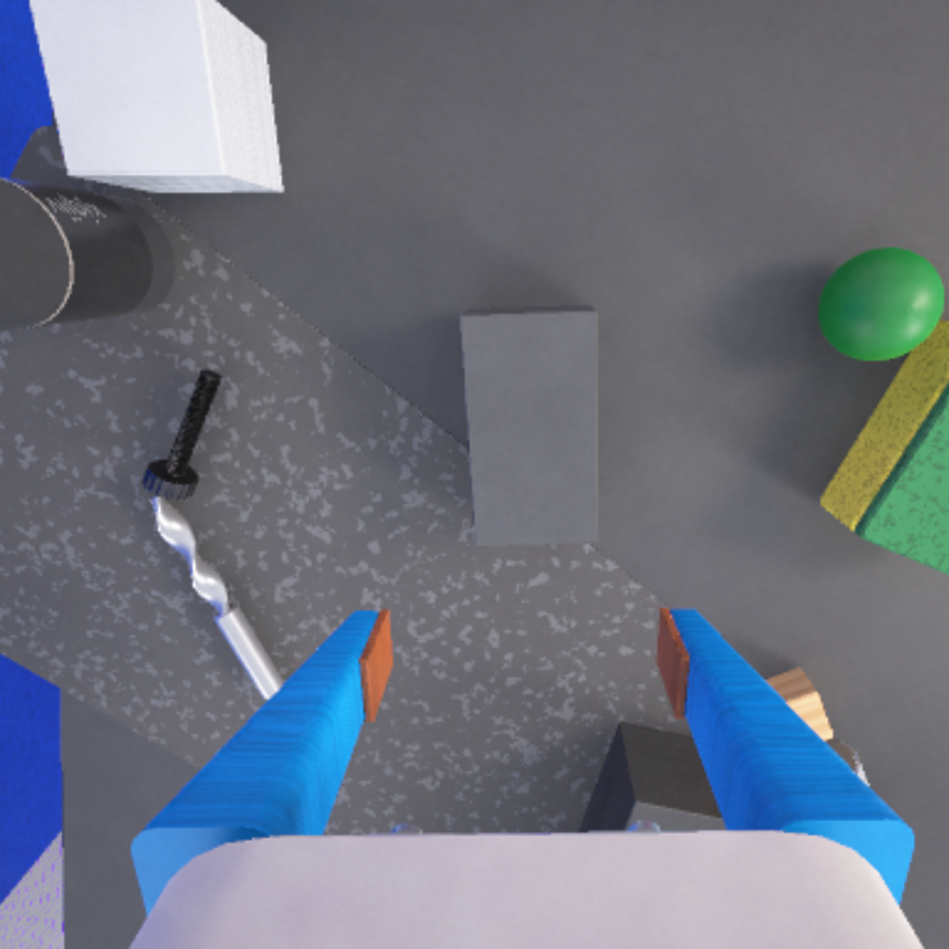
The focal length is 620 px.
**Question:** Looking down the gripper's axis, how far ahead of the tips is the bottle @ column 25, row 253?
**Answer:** Moving straight along its axis, the tool tip reaches the level of the bottle @ column 25, row 253 after 3.7 cm.

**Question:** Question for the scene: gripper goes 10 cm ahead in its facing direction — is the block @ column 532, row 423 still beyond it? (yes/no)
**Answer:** no

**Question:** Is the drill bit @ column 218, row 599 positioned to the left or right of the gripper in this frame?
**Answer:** Aligning the TCP with the drill bit @ column 218, row 599 requires a shift to the left.

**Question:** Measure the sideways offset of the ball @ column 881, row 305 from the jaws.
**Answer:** The left/right gap between the gripper fingers and the ball @ column 881, row 305 measures 12.0 cm to the right.

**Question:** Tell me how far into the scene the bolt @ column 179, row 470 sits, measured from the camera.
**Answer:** The bolt @ column 179, row 470 appears at a camera distance of 25.1 cm.

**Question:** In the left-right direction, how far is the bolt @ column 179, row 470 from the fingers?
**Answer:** Seen from the wrist camera, the bolt @ column 179, row 470 is offset from the fingertips by 14.1 cm to the left.

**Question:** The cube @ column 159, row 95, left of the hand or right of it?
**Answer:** The lateral correction needed for the cube @ column 159, row 95 is to the left.

